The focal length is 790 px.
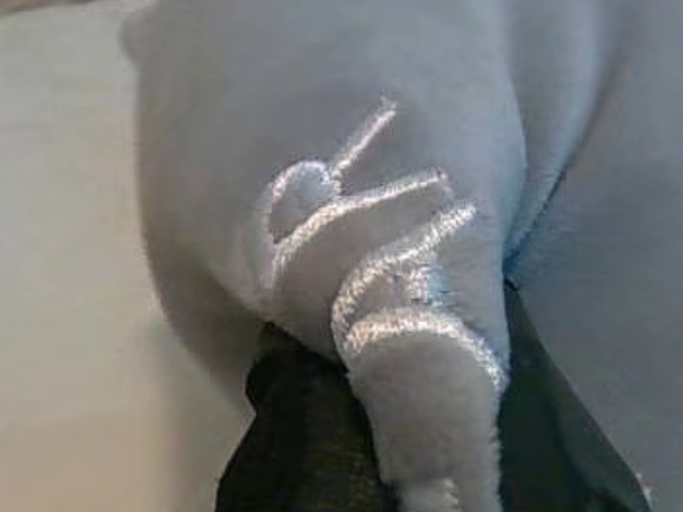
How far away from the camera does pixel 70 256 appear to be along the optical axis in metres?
0.48

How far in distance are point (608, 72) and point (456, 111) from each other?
0.127 ft

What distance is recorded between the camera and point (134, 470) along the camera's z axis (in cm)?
33.8

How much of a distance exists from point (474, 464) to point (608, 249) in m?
0.06

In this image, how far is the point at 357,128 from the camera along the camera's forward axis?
8.4 cm

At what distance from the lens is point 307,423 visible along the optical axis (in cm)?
6.5

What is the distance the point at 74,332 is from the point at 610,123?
0.36 metres

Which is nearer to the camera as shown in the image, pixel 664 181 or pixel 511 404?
pixel 511 404

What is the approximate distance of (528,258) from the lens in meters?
0.11

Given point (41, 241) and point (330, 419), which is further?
point (41, 241)

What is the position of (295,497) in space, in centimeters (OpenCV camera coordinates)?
(-0.4, 1.9, 6.1)

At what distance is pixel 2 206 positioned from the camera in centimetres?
54.1

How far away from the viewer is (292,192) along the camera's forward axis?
0.08 m

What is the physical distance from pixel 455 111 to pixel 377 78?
10mm

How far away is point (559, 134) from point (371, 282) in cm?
5.3

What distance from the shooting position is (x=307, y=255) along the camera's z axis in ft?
0.24

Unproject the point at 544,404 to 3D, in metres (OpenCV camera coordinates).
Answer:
(0.017, 0.012, 0.065)

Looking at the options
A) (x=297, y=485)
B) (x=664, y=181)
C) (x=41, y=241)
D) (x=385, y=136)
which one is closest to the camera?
(x=297, y=485)

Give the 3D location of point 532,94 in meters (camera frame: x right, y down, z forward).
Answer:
(0.027, -0.022, 0.110)

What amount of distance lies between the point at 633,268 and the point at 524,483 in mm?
55

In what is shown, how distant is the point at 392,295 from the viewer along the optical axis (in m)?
0.07

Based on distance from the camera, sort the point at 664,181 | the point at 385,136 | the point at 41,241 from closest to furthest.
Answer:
the point at 385,136, the point at 664,181, the point at 41,241

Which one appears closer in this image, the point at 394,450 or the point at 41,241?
the point at 394,450
